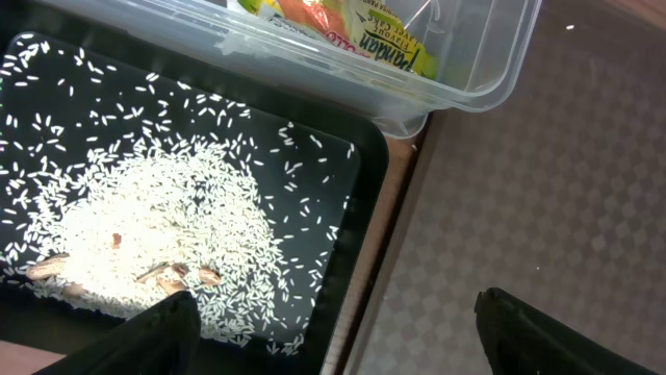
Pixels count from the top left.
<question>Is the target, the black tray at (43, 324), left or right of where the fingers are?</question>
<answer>Left.</answer>
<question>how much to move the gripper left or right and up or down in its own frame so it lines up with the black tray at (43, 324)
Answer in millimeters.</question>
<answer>Left by 189 millimeters and down by 102 millimeters.</answer>
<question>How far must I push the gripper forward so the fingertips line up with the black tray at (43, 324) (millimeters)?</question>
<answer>Roughly 84 millimeters.</answer>
